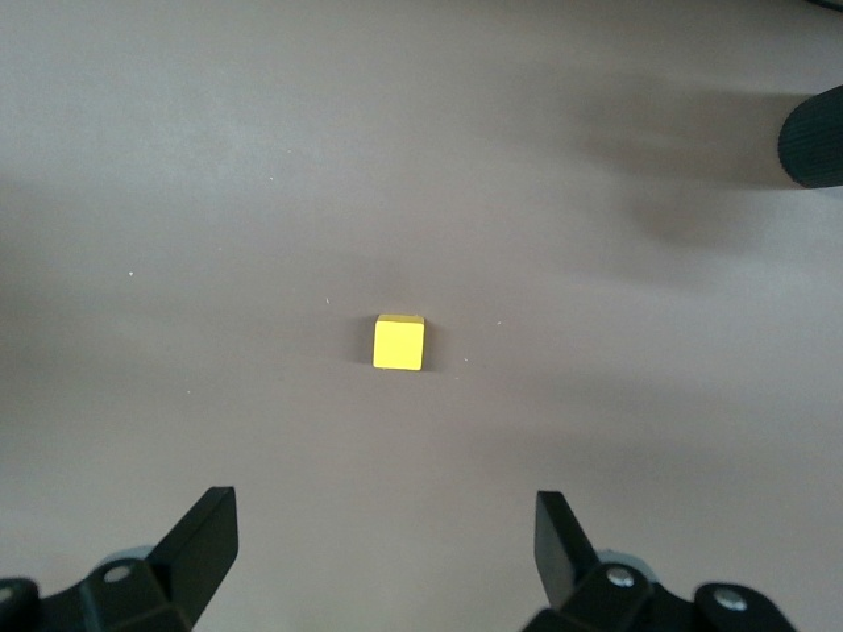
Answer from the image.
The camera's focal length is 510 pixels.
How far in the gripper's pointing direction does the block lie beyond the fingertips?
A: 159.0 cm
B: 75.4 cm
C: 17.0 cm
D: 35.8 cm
D: 35.8 cm
